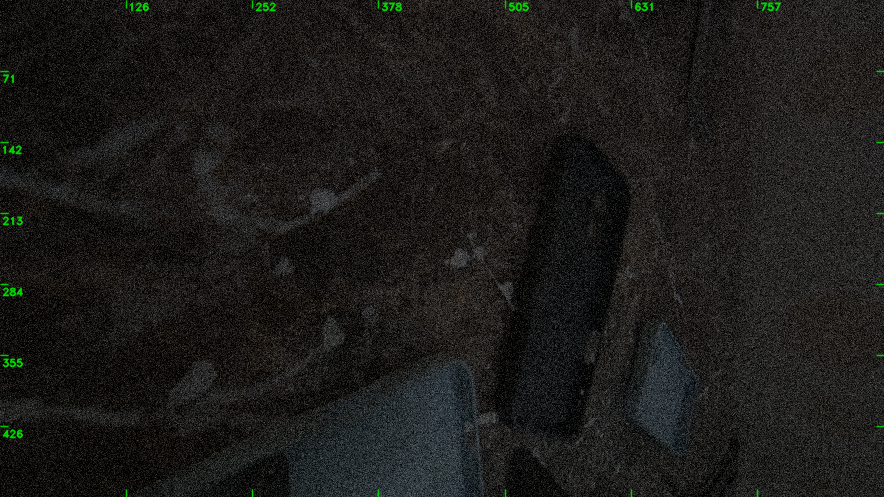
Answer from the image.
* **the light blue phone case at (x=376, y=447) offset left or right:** left 0.6 cm
